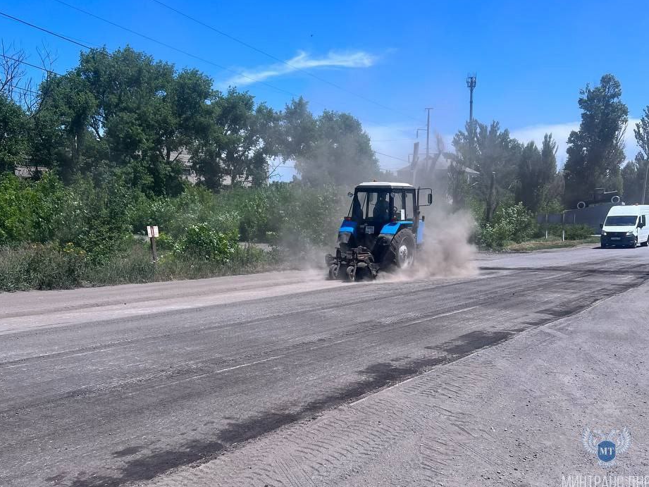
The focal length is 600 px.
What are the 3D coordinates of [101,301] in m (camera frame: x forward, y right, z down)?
(13.46, -4.99, 1.31)

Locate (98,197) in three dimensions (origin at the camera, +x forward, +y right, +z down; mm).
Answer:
(19148, -7184, -1454)

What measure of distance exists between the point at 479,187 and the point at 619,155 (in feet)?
85.8

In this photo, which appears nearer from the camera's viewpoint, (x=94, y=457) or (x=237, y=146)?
(x=94, y=457)

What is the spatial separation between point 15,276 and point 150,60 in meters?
44.2

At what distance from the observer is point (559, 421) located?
18.4ft

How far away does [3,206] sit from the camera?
20.5m

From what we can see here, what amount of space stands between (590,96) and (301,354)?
65614 mm

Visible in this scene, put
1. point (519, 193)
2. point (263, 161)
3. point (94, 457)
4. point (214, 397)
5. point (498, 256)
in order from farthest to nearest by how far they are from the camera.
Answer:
point (263, 161) > point (519, 193) > point (498, 256) > point (214, 397) > point (94, 457)

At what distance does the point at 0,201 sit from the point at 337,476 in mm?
20131

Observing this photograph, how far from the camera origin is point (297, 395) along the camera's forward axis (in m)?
6.24

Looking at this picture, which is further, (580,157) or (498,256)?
(580,157)

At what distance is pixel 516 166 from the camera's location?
51.7 m

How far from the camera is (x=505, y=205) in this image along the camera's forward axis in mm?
42405

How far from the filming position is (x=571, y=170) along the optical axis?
2559 inches

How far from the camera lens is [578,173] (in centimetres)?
6476

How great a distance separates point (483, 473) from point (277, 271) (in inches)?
682

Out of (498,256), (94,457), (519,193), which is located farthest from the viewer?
(519,193)

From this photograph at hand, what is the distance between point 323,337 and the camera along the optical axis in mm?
9168

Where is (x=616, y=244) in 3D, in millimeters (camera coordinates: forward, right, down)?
(36156, 17516, 43)

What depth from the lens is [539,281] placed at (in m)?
17.1

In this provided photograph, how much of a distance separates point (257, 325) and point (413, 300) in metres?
4.32

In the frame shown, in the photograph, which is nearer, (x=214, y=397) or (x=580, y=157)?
(x=214, y=397)
